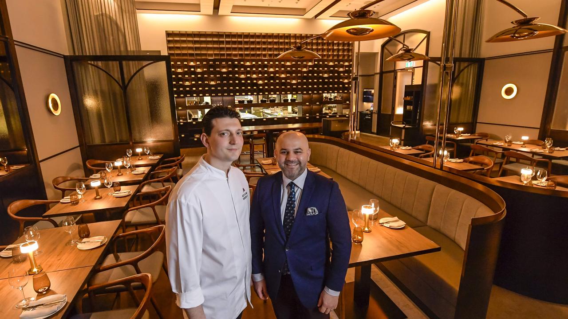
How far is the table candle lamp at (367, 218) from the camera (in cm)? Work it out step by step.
Opposite edges: (368, 204), (366, 232)
Actual span ≈ 22.9 cm
Span in the image = √((368 − 366)² + (232 − 204)²) = 28 px
Focal length ≈ 290 px
Distance from the camera = focal length × actual span / span in the image = 290 × 22.9 / 28 = 237.2 cm
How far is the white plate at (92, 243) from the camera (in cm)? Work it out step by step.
Opposite edges: (76, 246), (107, 240)
Actual span ≈ 24.1 cm
Span in the image = √((107 − 76)² + (246 − 240)²) = 32 px
Distance from the camera = focal length × actual span / span in the image = 290 × 24.1 / 32 = 218.4 cm
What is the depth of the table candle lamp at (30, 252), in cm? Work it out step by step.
Opposite edges: (27, 241), (37, 273)
Actual span ≈ 22.1 cm
Span in the image = √((37 − 27)² + (273 − 241)²) = 34 px
Distance from the camera = focal length × actual span / span in the image = 290 × 22.1 / 34 = 188.5 cm
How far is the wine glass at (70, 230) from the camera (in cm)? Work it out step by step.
Opposite edges: (67, 216), (73, 244)
Actual span ≈ 24.6 cm
Span in the image = √((73 − 67)² + (244 − 216)²) = 29 px
Distance from the camera = focal length × actual span / span in the image = 290 × 24.6 / 29 = 246.0 cm
